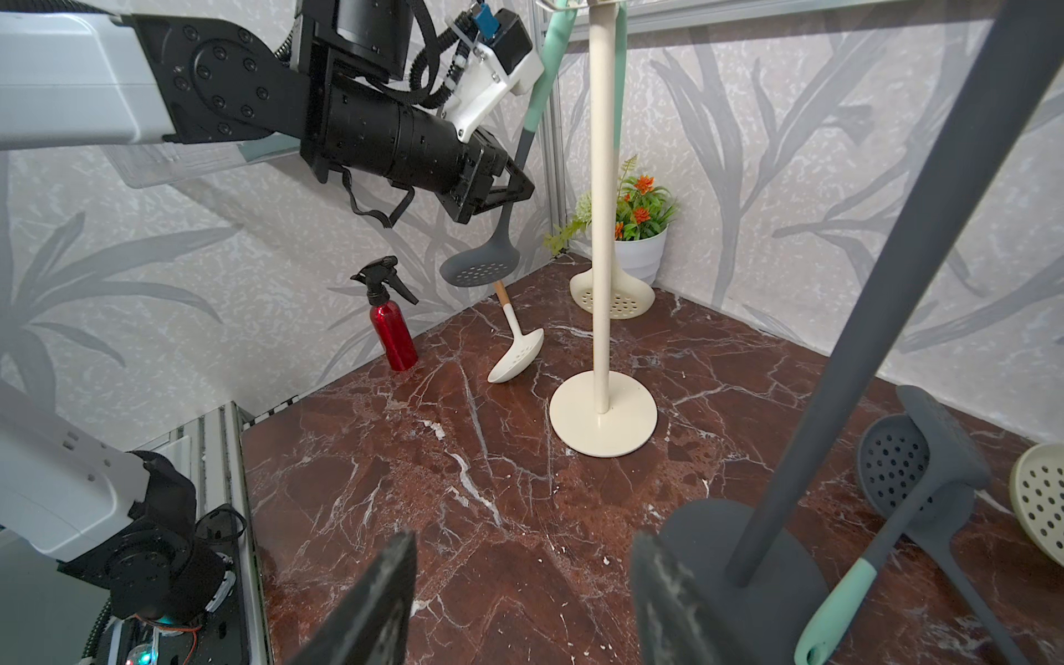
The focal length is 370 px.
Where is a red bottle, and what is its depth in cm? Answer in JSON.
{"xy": [378, 273], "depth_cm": 54.0}
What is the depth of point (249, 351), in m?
0.621
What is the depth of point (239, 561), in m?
0.412
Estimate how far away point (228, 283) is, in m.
0.568
